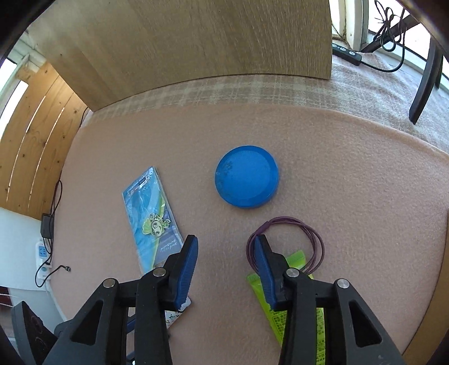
Measured across, the round blue lid @ <247, 174> comes to 5 centimeters.
Seen from the camera, the round blue lid @ <247, 174> lies at a depth of 13 centimeters.
